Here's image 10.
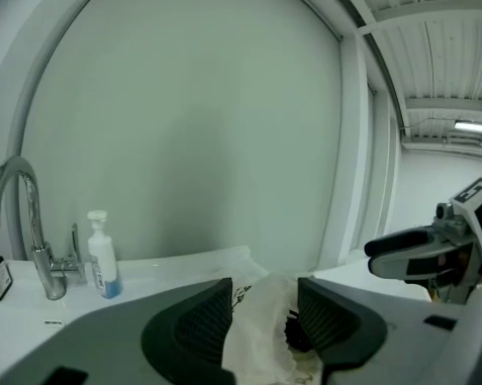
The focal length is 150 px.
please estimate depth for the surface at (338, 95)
approx. 97.8 centimeters

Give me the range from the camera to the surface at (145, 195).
approx. 46.0 centimeters

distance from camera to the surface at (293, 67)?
approx. 71.3 centimeters

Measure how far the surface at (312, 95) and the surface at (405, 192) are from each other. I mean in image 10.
approx. 401.8 centimeters

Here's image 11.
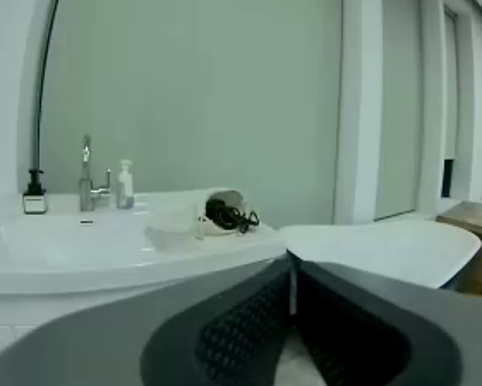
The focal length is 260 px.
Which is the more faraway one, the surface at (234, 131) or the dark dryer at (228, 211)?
the surface at (234, 131)

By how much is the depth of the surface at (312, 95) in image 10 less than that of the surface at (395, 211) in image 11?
117.5 centimeters

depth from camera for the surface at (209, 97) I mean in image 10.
approx. 52.8 centimeters

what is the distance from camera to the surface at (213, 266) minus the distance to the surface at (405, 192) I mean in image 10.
approx. -205.2 centimeters

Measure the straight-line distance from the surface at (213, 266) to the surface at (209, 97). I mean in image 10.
approx. 57.9 centimeters

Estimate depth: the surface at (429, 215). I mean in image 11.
approx. 200.2 centimeters

